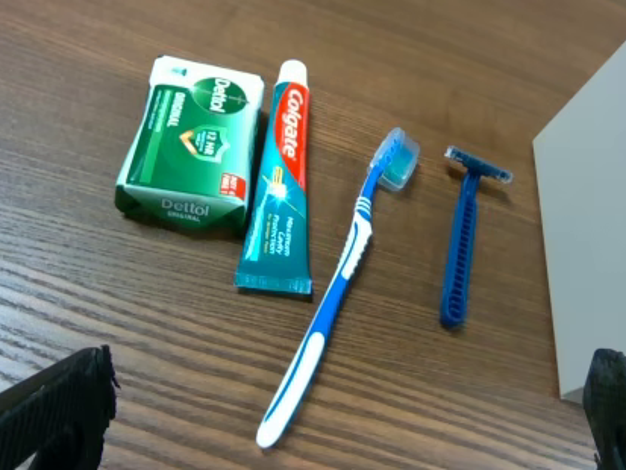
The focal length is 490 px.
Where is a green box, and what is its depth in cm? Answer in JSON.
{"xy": [185, 175], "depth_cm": 21.5}
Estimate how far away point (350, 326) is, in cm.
22.8
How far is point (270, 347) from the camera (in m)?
0.210
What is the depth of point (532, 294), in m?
0.275
